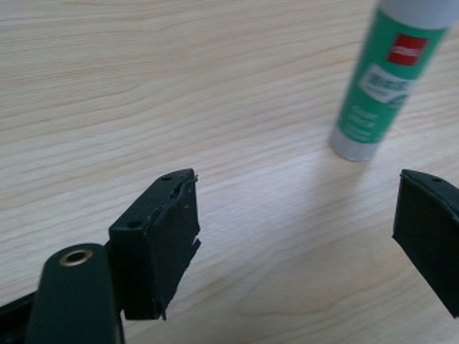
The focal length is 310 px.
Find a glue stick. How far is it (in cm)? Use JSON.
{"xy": [382, 82], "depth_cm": 11.6}
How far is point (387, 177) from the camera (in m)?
0.152
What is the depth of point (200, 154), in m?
0.151
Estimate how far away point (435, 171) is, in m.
0.156
